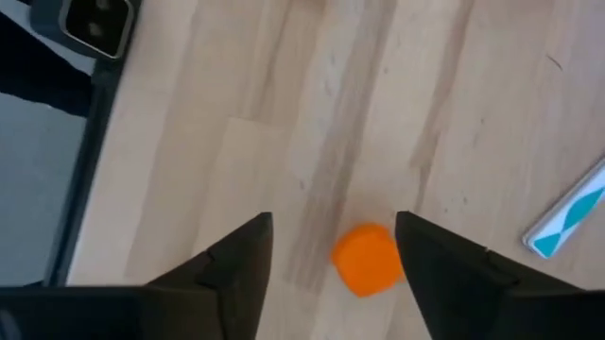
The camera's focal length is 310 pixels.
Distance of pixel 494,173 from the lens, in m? 0.190 metres
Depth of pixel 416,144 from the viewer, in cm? 19.8 centimetres
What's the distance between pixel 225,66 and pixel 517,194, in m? 0.212 metres
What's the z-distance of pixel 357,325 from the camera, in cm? 19.8 centimetres
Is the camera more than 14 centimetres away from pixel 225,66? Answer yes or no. yes
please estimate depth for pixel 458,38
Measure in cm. 19.6 centimetres
